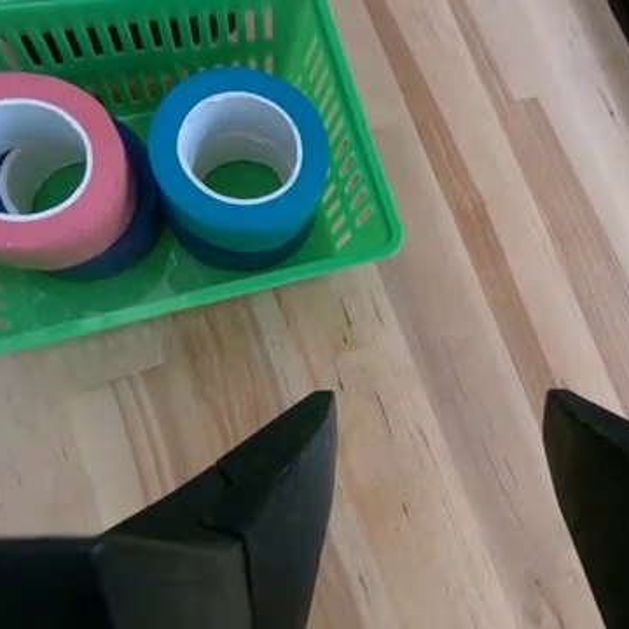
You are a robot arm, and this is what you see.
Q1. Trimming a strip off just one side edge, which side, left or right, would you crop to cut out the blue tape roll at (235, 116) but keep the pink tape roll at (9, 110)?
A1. right

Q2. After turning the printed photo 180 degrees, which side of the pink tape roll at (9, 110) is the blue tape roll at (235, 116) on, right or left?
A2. left

